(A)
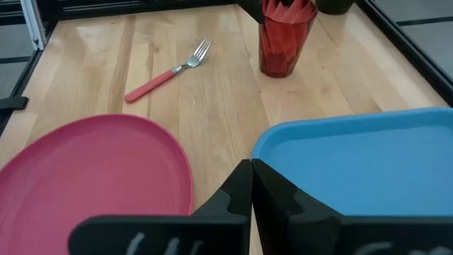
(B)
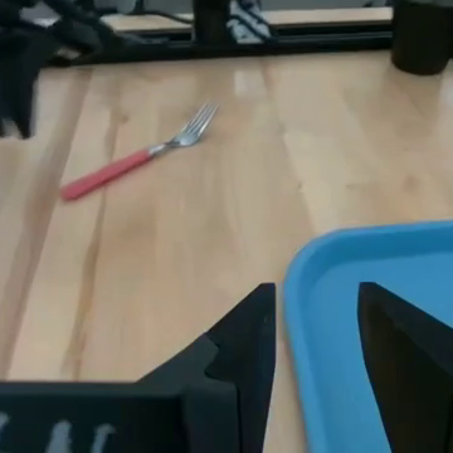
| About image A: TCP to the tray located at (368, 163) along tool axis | 179 millimetres |
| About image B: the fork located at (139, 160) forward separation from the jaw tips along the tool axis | 315 millimetres |
